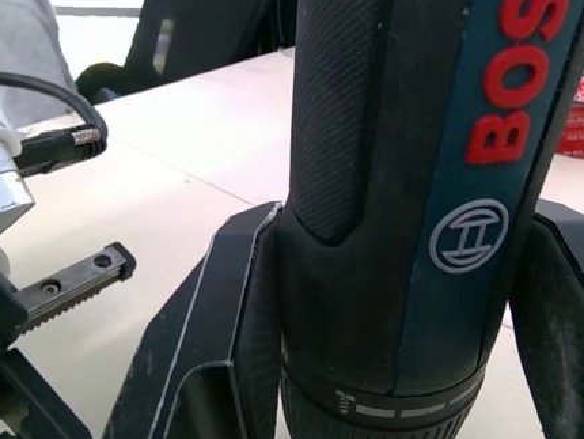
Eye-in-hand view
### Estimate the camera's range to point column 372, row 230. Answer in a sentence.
The z-distance from the camera to point column 372, row 230 is 2.6 in.

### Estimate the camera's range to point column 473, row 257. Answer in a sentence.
The distance between the lens and point column 473, row 257 is 2.7 in.

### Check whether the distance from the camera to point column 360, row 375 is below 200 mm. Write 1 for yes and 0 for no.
1

